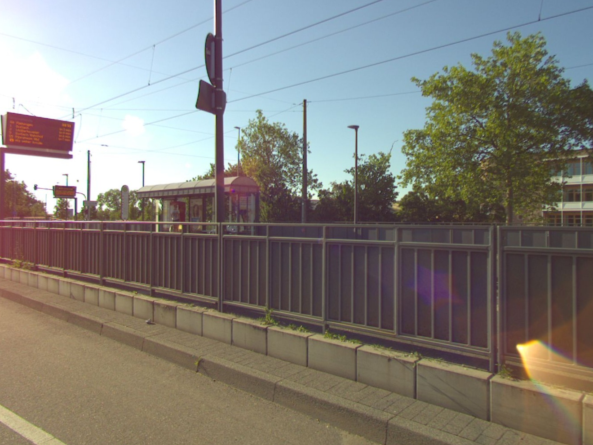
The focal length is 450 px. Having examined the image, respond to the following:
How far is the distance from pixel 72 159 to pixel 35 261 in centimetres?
429

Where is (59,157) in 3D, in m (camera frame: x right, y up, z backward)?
(-6.30, 1.67, -11.58)

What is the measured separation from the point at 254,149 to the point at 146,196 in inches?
682

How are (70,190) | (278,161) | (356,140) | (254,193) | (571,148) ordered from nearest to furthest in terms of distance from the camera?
(356,140) → (254,193) → (571,148) → (70,190) → (278,161)

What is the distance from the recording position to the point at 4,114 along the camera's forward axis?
1062 centimetres

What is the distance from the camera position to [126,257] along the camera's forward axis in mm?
6251

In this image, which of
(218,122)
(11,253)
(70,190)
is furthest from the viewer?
(70,190)

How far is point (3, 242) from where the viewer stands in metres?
9.81

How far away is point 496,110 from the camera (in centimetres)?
2812

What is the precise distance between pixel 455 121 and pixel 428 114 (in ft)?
7.93

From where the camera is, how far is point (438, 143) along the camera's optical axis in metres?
26.5

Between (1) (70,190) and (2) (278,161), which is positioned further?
(2) (278,161)

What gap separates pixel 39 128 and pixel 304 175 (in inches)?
1114

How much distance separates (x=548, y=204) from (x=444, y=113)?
27.4ft

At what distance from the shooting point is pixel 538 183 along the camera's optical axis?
26.3 m

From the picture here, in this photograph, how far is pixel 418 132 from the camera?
28098mm

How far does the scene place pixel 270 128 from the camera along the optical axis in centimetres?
4299

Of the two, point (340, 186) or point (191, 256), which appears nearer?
point (191, 256)

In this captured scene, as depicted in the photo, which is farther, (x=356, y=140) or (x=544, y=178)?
(x=544, y=178)

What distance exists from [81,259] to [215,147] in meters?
3.56

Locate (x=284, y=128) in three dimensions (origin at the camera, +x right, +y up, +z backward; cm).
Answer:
(-121, 899, -4369)

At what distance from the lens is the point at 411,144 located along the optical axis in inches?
1098

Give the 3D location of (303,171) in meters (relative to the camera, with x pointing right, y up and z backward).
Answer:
(0.61, 4.26, -38.44)
